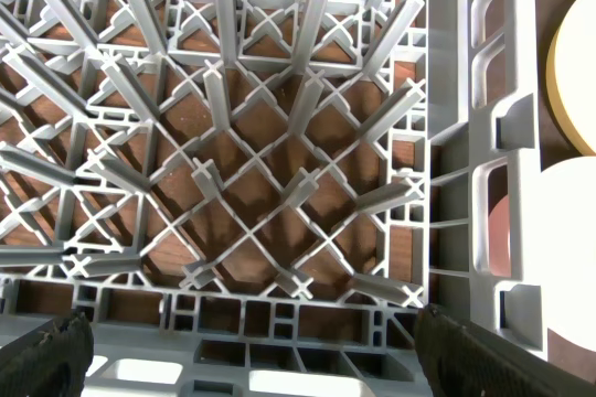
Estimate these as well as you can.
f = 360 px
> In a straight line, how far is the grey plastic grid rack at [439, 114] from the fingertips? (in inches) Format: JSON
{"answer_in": 8.8}
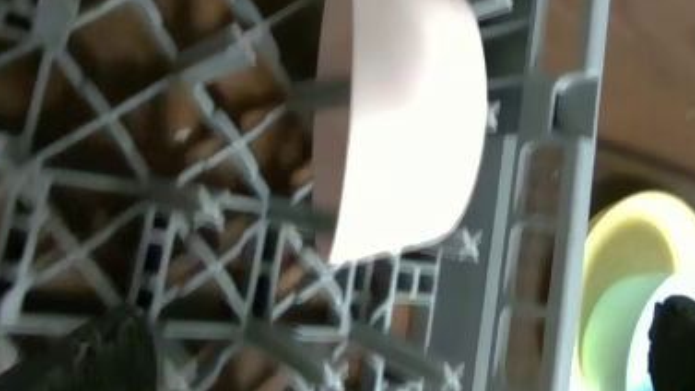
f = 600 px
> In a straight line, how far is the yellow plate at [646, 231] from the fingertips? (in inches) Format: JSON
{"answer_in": 15.4}
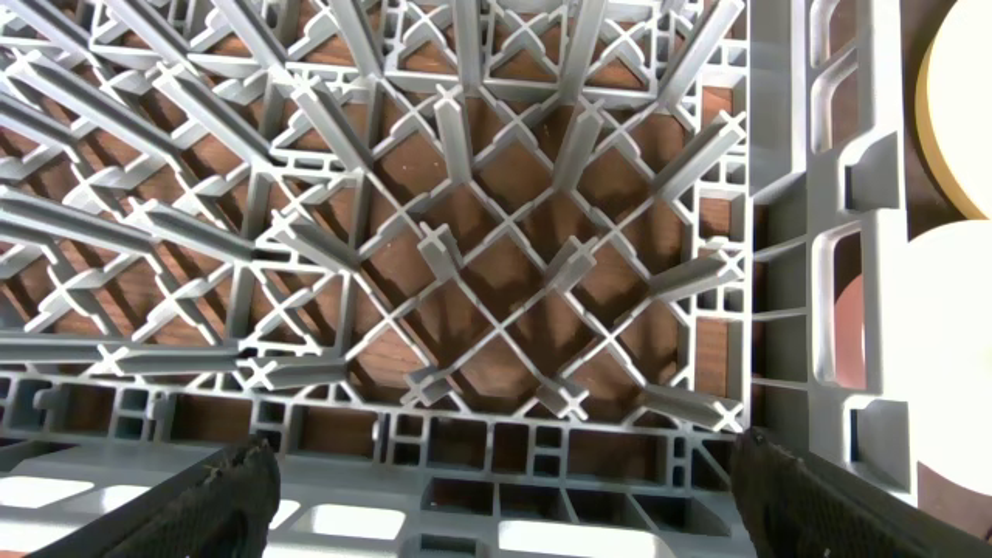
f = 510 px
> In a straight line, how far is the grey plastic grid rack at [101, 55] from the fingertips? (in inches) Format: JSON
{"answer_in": 12.8}
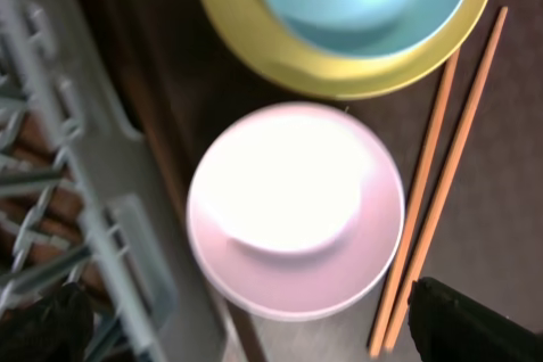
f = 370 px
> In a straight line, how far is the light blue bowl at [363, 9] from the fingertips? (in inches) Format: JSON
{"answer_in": 8.3}
